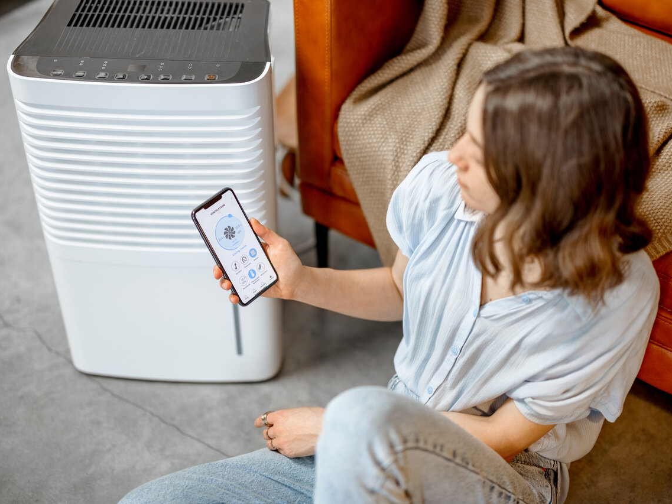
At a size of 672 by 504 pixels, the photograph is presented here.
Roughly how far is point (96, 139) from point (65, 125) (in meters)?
0.04

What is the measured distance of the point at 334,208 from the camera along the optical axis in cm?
133

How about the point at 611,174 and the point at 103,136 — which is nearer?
the point at 611,174

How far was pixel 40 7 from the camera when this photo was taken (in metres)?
2.53

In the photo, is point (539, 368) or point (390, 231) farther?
point (390, 231)

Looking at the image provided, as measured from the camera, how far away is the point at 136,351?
4.09ft

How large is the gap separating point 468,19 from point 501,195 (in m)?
0.79

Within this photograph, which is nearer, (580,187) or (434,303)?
(580,187)

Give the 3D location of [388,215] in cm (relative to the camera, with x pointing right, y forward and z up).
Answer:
(7, 88, 5)

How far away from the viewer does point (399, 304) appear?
972 mm

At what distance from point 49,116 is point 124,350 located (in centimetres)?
51

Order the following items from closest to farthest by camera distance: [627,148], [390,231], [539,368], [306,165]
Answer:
1. [627,148]
2. [539,368]
3. [390,231]
4. [306,165]

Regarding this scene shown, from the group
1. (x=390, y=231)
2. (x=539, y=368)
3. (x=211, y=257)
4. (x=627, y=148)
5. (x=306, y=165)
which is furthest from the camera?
(x=306, y=165)

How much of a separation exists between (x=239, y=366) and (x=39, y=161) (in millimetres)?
541

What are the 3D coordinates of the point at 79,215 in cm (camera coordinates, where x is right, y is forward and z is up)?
(-41, 102, 6)

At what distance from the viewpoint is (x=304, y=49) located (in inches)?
44.0

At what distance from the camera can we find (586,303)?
0.69m

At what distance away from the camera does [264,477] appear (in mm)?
839

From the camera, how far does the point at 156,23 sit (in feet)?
3.27

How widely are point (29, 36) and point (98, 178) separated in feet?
0.75

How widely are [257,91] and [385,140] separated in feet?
0.99

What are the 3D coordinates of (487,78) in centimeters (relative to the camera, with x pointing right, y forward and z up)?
(14, 62, 17)

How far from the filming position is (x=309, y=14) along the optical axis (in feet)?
3.52
